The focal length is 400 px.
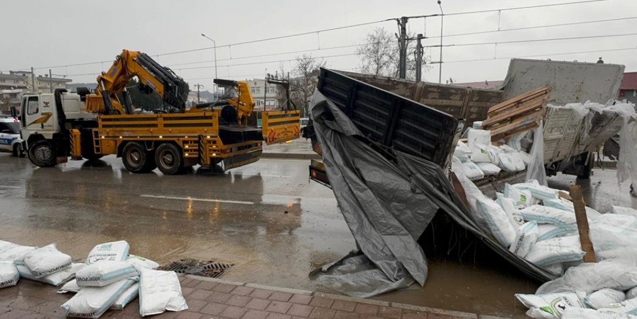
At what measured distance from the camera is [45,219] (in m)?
6.93

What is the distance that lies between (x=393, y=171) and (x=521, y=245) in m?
1.45

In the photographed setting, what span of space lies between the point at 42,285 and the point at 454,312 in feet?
12.9

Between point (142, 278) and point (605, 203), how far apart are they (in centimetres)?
800

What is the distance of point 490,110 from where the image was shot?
7706 mm

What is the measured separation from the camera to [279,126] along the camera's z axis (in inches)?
443

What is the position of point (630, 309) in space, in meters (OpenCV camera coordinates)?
(2.40, 1.15, 3.17)

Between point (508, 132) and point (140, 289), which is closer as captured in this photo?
point (140, 289)

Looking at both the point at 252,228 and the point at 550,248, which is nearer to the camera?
the point at 550,248

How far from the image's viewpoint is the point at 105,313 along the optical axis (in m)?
3.43

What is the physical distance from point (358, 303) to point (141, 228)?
167 inches

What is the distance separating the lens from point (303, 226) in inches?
252

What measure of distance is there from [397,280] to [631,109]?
6.17 meters

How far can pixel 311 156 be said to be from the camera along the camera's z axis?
47.6 ft

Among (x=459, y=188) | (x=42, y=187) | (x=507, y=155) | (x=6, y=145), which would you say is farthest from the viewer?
(x=6, y=145)

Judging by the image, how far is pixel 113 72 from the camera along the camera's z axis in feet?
38.4

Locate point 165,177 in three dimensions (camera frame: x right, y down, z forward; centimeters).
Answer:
(-418, 49, 1096)

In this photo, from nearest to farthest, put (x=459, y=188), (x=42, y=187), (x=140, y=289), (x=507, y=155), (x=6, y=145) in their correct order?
(x=140, y=289) < (x=459, y=188) < (x=507, y=155) < (x=42, y=187) < (x=6, y=145)

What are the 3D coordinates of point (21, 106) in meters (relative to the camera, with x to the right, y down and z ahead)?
(-9.85, -1.77, 13.26)

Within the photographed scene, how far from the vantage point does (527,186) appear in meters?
5.24

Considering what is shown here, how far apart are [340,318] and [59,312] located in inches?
95.2

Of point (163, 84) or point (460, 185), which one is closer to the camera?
point (460, 185)

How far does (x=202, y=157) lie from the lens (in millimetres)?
10775
